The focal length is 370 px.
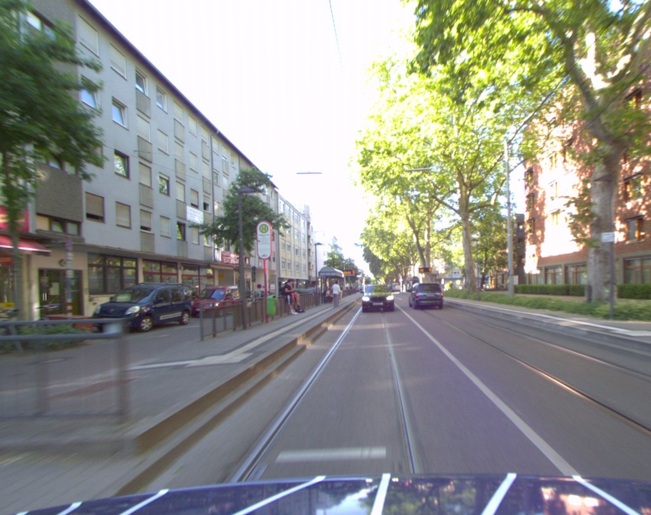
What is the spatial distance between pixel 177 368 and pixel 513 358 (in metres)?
7.03

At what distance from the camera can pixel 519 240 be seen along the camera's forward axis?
64.0m

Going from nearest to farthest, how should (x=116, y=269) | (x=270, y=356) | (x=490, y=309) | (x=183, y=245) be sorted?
(x=270, y=356)
(x=490, y=309)
(x=116, y=269)
(x=183, y=245)

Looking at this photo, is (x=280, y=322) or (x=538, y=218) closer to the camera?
(x=280, y=322)

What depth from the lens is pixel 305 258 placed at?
71474mm

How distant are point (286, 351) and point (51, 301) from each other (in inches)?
635

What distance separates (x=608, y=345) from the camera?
7076 mm

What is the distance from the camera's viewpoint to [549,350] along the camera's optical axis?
829cm

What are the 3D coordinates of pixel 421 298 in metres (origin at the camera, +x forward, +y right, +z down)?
(21.76, 5.95, 2.49)

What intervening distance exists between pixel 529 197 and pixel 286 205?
34.0 m

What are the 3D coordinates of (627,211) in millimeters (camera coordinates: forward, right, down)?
(25058, 22949, -3597)

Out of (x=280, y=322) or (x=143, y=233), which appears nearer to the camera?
(x=280, y=322)

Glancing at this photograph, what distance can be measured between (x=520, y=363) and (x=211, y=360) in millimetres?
6437

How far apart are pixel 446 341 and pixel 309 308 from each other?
1533 centimetres

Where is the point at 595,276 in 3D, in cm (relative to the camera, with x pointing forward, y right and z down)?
(1183, 972, 64)

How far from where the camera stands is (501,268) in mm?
68502

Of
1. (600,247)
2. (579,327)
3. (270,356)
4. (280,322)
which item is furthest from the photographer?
(280,322)

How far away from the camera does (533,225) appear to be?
41.7m

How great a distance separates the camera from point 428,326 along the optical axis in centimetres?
1458

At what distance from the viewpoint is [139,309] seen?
15.0m

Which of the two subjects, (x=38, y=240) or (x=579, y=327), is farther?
(x=38, y=240)

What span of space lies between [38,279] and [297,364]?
14109 millimetres

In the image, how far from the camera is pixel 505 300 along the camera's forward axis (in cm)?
2059
